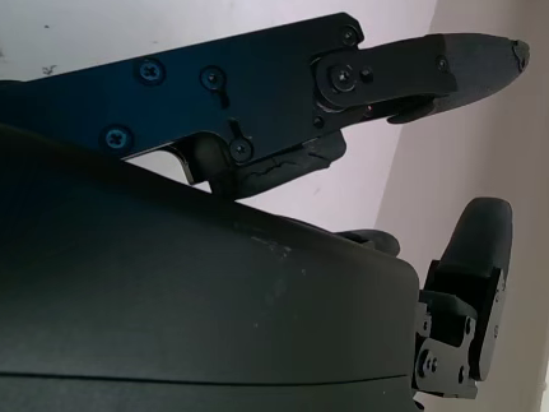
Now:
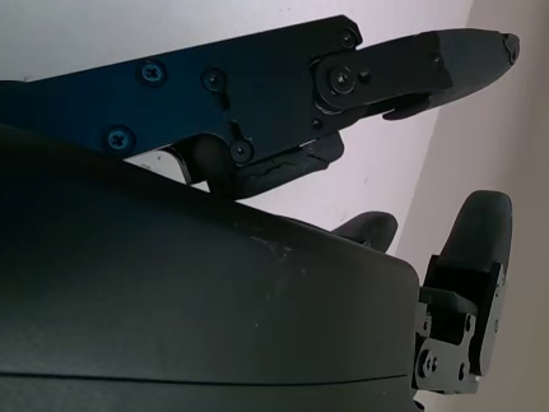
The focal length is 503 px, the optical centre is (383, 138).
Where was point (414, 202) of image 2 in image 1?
[387, 176]
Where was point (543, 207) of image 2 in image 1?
[513, 178]
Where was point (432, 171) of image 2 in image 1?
[404, 146]
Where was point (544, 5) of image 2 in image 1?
out of view
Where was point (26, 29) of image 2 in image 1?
out of view
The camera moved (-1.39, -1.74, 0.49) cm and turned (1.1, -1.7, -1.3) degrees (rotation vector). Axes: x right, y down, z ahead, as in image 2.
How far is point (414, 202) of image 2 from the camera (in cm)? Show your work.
In image 1: (387, 176)
Lens distortion: small
Corrected for the turn = (387, 176) rotated by (-1.1, 1.7, 1.3) degrees = (401, 186)
Parallax in y = 186 - 202 = -16 px
Pixels from centre = 186 - 138 = 48 px
Depth = (focal length · move down - pixels from centre · move ahead) / parallax = (503 · (-1.74) - 48 · 0.49) / (-16) = (-875.22 - 23.52) / (-16) = -898.74 / (-16) = 56.2 cm
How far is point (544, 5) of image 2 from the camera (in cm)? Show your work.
In image 1: out of view, so can't triangulate
Estimated depth ≈ 63.1 cm
